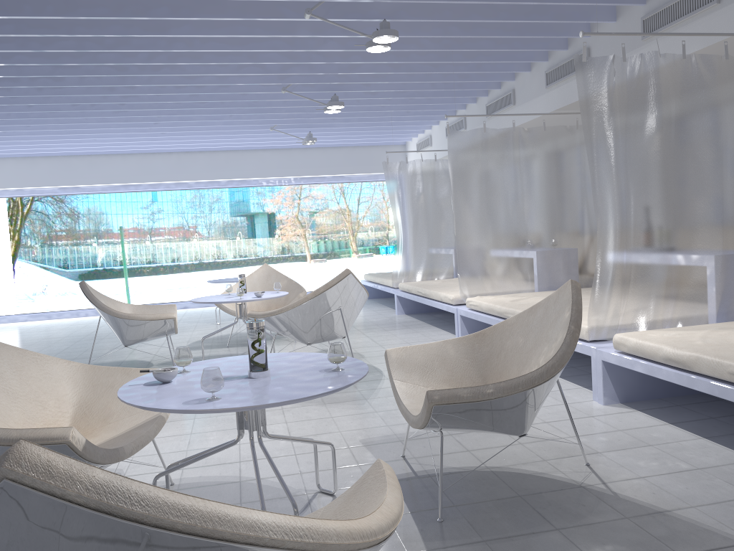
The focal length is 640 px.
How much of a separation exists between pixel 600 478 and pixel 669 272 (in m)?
1.52

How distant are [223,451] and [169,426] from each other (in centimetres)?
63

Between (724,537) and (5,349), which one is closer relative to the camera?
(724,537)

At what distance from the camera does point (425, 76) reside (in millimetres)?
6246

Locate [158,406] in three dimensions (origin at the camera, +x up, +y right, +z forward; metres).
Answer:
(-0.37, -0.59, 1.81)

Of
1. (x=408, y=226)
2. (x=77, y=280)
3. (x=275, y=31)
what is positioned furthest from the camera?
(x=77, y=280)

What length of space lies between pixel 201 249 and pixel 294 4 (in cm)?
800

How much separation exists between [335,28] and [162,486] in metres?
3.41

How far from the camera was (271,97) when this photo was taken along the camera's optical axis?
6.64 m

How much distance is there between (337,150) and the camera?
10.4 metres

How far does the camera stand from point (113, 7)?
158 inches

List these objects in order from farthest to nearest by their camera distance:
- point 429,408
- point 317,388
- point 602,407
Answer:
point 602,407, point 429,408, point 317,388

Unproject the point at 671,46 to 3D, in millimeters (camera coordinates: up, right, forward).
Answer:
(1497, 1996, 4169)

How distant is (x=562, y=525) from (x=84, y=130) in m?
7.63

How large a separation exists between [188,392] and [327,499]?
764mm

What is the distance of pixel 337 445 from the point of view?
3.01 meters

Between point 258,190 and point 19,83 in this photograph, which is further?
point 258,190

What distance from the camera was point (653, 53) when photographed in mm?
3394

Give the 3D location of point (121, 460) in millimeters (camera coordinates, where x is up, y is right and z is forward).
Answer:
(-627, -834, 2159)

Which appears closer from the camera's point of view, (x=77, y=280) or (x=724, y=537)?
(x=724, y=537)

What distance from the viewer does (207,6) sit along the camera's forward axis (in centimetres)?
413

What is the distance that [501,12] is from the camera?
454 centimetres

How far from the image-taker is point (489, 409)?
6.89 ft
